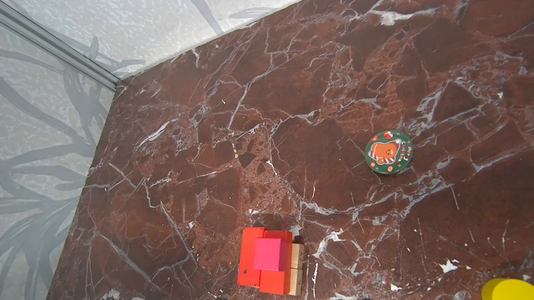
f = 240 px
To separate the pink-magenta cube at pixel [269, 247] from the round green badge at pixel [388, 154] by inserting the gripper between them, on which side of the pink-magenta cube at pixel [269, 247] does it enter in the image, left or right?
right

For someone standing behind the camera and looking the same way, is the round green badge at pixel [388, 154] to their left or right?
right

